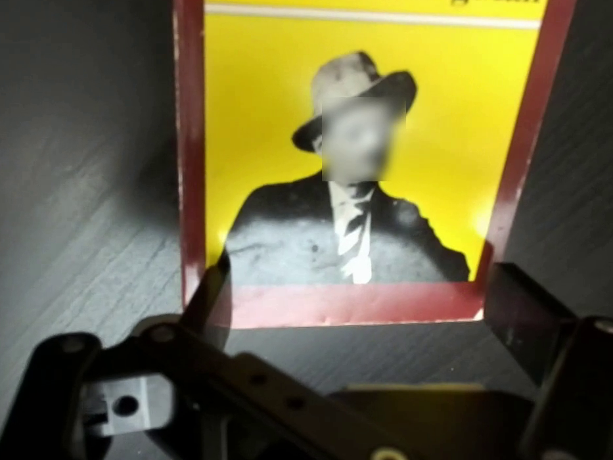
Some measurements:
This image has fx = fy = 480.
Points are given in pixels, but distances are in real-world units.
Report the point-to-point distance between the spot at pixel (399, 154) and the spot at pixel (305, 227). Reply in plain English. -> The actual distance between the spot at pixel (399, 154) and the spot at pixel (305, 227) is close to 3.5 cm.
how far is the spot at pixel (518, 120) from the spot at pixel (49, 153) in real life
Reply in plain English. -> The spot at pixel (49, 153) and the spot at pixel (518, 120) sit about 13.8 cm from each other.
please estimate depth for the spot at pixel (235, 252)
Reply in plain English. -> In this image, the depth of the spot at pixel (235, 252) is roughly 14.5 cm.
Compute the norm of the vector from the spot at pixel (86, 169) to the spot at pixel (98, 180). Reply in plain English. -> The spot at pixel (86, 169) and the spot at pixel (98, 180) are 0.5 cm apart.
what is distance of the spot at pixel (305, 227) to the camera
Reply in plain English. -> By my estimate, the spot at pixel (305, 227) is 14.6 cm from the camera.
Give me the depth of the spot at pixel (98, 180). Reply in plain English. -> Relative to the camera, the spot at pixel (98, 180) sits at a depth of 14.2 cm.
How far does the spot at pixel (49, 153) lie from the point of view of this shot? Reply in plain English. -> The camera is separated from the spot at pixel (49, 153) by 13.6 cm.
